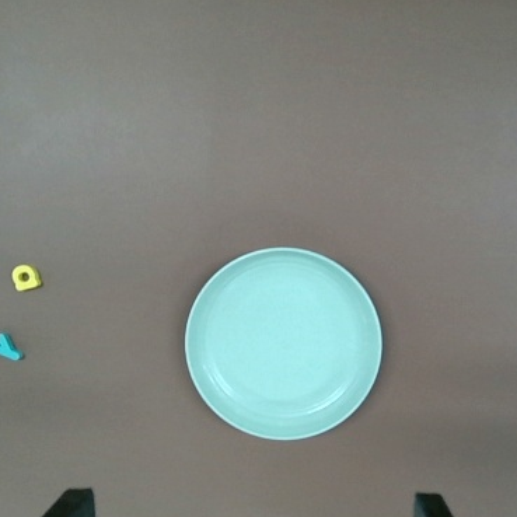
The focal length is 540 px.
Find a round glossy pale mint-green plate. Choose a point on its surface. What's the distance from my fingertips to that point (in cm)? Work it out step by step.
Where the fingertips would meet: pixel (259, 505), depth ≈ 16.4 cm
Round glossy pale mint-green plate: pixel (283, 343), depth ≈ 56.7 cm
Ahead = object depth - fingertip depth = 56.7 - 16.4 = 40.3 cm
Right of the fingertips ≈ -0.1 cm
Down from the fingertips ≈ -2.2 cm
Straight-line distance = sqrt(ahead^2 + right^2 + down^2) = sqrt(40.3^2 + (-0.1)^2 + (-2.2)^2) = 40.4 cm
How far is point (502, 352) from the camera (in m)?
0.566
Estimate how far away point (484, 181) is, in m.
0.539
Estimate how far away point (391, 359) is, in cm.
57.1
